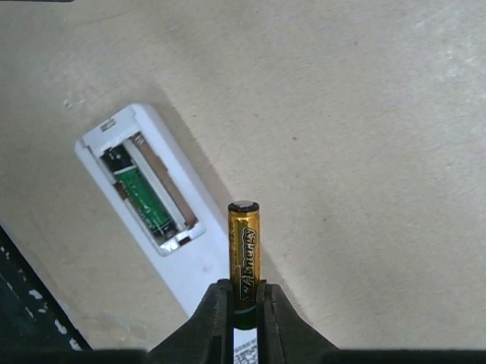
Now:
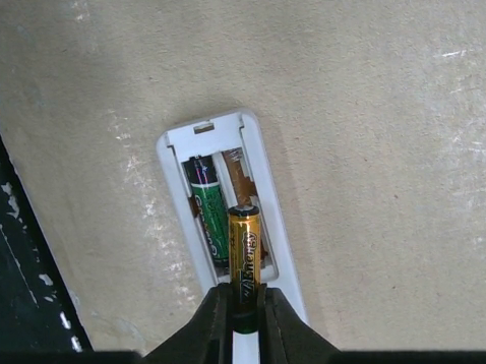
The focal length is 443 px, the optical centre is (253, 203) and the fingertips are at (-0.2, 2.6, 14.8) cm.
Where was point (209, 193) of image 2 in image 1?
[129, 176]
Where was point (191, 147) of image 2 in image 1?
[103, 143]
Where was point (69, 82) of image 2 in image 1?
[9, 127]
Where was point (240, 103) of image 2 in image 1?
[139, 100]
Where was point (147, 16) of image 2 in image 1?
[51, 58]
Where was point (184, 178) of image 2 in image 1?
[105, 169]
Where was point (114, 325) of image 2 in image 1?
[102, 321]
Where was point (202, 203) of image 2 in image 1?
[127, 186]
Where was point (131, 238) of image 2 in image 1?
[91, 239]
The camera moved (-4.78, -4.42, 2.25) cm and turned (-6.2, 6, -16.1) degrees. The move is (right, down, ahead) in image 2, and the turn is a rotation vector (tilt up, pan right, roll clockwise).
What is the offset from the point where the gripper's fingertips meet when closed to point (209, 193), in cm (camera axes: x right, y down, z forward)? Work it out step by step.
Same point in image 1: (129, 176)
Lens distortion: small
Without the rotation = (129, 176) rotated by (6.2, -6, 16.1) degrees = (95, 84)
Parallax in x = 95 - 209 = -114 px
Pixels from centre = 95 - 253 = -158 px
Depth = (focal length * move right - pixels from centre * move ahead) / parallax = (443 * (-4.78) - (-158) * 2.25) / (-114) = (-2117.54 - (-355.5)) / (-114) = -1762.04 / (-114) = 15.5 cm
Right of the camera = (x - centre x) * depth / focal length = (209 - 253) * 15.5 / 443 = -1.5 cm
Down from the camera = (y - centre y) * depth / focal length = (193 - 203) * 15.5 / 443 = -0.3 cm
From the fingertips = (right, down, depth) - fingertips = (-1.5, -0.3, 15.5) - (-0.2, 2.6, 14.8) = (-1.3, -2.9, 0.7) cm
Between the fingers? no
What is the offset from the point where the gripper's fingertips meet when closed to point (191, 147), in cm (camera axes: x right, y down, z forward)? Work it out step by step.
Same point in image 1: (103, 143)
Lens distortion: small
Without the rotation = (103, 143) rotated by (6.2, -6, 16.1) degrees = (76, 41)
Parallax in x = 76 - 191 = -115 px
Pixels from centre = 76 - 253 = -177 px
Depth = (focal length * move right - pixels from centre * move ahead) / parallax = (443 * (-4.78) - (-177) * 2.25) / (-115) = (-2117.54 - (-398.25)) / (-115) = -1719.29 / (-115) = 15.0 cm
Right of the camera = (x - centre x) * depth / focal length = (191 - 253) * 15.0 / 443 = -2.1 cm
Down from the camera = (y - centre y) * depth / focal length = (147 - 203) * 15.0 / 443 = -1.9 cm
From the fingertips = (right, down, depth) - fingertips = (-2.1, -1.9, 15.0) - (-0.2, 2.6, 14.8) = (-1.9, -4.5, 0.2) cm
Between the fingers? no
